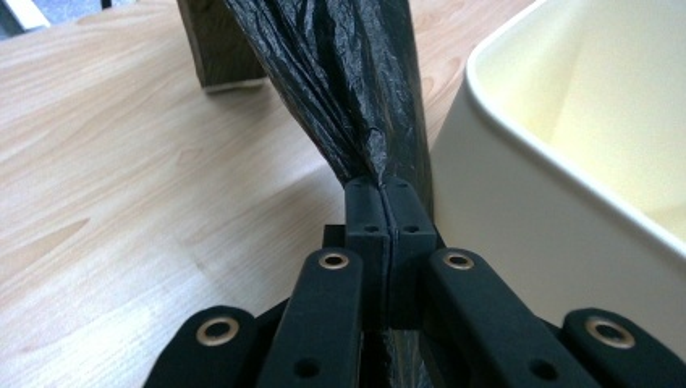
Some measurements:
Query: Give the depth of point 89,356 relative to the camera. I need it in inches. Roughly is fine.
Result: 7 in
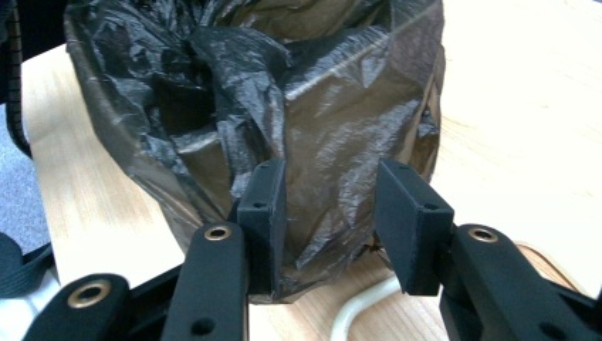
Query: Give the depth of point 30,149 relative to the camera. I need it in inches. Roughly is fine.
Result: 13 in
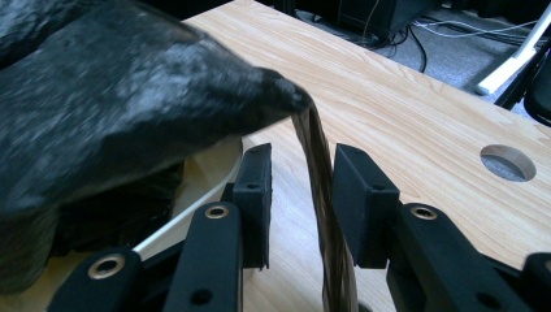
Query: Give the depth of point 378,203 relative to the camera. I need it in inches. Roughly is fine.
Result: 3 in
